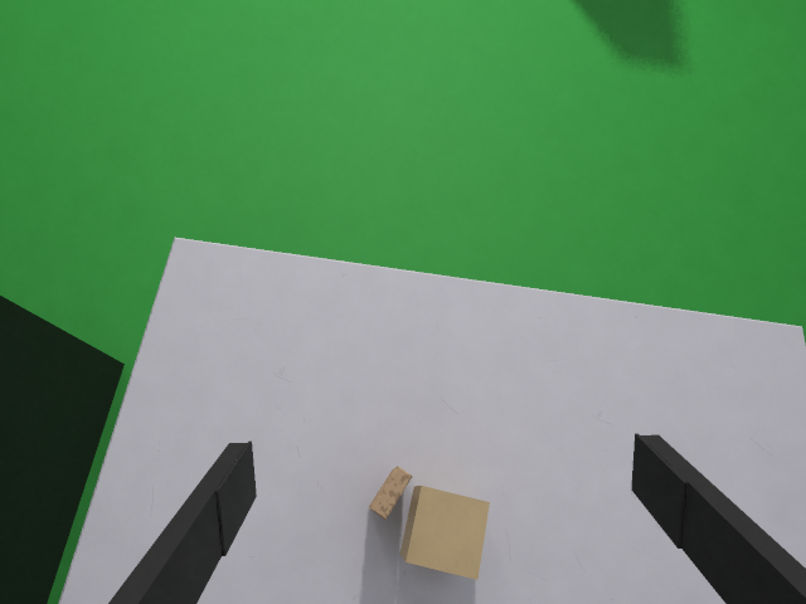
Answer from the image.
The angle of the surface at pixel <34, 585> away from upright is 0 degrees.
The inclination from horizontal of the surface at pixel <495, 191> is 0 degrees.
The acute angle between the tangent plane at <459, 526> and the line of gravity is 90 degrees.
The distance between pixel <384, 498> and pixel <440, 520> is 39 millimetres.
